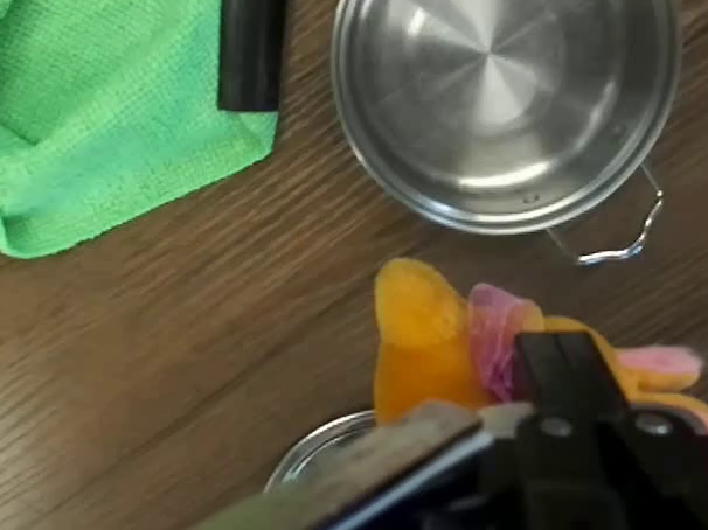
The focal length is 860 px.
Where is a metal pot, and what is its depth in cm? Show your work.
Position in the image: (506, 32)
Edge pixels: (332, 70), (678, 70)
Size in pixels = 678 - 332 = 346 px
Physical size ≈ 10.2 cm
Distance from the camera = focal length * physical size / size in pixels = 860 * 10.2 / 346 = 25.4 cm
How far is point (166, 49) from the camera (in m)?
0.231
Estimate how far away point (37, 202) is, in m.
0.249
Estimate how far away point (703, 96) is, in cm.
26.9
